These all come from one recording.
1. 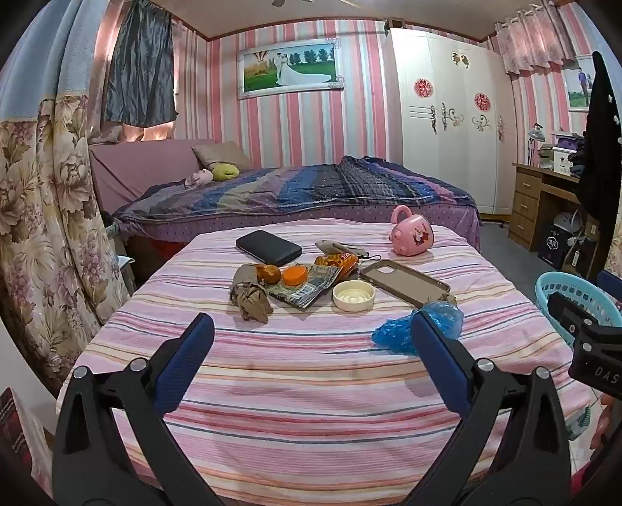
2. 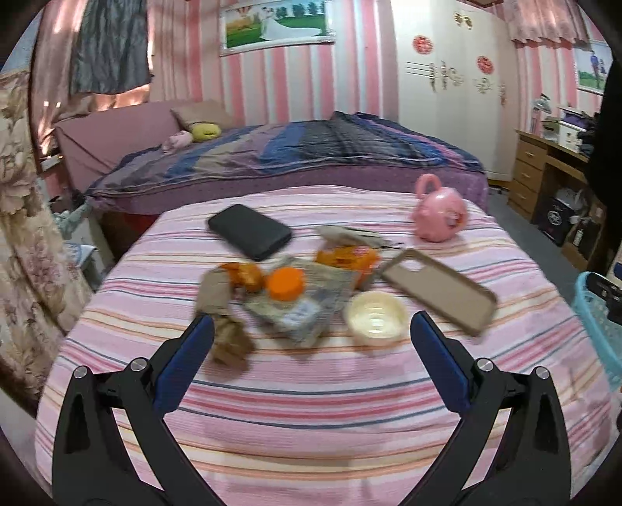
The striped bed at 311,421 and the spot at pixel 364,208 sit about 1 foot from each other.
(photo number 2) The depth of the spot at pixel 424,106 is 6 feet.
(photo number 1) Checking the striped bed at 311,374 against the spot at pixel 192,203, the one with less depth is the striped bed at 311,374.
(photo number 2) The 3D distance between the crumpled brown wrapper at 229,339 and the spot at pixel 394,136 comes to 4 feet.
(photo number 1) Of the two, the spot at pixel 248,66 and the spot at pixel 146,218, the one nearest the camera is the spot at pixel 146,218.
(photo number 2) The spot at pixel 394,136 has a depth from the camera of 4 feet.
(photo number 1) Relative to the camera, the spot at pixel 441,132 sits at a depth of 7 feet.
